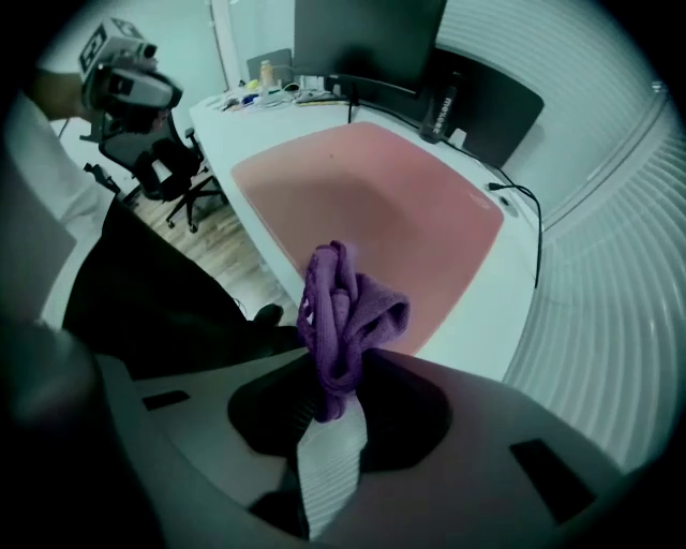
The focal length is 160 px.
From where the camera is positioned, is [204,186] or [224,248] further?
[204,186]

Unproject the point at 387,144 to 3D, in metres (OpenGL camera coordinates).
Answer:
(0.098, 0.291, -0.315)

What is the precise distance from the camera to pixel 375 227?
0.686 ft

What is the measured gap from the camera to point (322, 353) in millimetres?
87

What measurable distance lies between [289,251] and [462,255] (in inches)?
9.25

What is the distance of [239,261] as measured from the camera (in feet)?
3.292

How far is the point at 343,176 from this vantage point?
0.820ft

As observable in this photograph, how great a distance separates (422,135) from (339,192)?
0.358 meters

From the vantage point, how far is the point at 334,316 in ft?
0.331

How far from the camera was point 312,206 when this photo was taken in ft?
0.718

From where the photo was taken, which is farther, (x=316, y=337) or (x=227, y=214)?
(x=227, y=214)

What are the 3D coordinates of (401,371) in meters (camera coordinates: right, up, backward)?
(0.026, -0.047, -0.065)

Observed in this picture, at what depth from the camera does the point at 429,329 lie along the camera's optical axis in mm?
161

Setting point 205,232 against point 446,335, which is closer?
point 446,335

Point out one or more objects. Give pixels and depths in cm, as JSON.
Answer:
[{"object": "cloth", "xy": [344, 310], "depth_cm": 10.3}]

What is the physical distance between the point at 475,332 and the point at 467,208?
21.8 cm

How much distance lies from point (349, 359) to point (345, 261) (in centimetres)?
6.6

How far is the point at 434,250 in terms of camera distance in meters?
0.202
